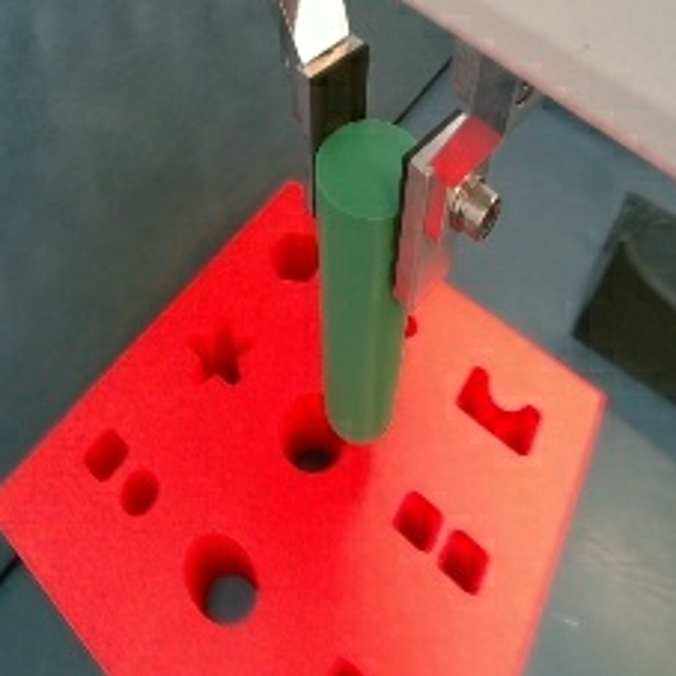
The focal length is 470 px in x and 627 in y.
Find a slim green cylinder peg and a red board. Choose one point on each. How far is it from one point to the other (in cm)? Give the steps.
Slim green cylinder peg: pixel (358, 180), depth: about 12.7 cm
Red board: pixel (415, 567), depth: about 21.5 cm
Gap across the image: about 11.7 cm
Depth gap = 21.5 - 12.7 = 8.8 cm
Straight-line distance = sqrt(gap across the image^2 + depth gap^2) = sqrt(11.7^2 + 8.8^2) = 14.6 cm
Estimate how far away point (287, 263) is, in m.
0.32
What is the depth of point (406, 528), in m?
0.25
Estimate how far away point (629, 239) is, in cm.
29.2
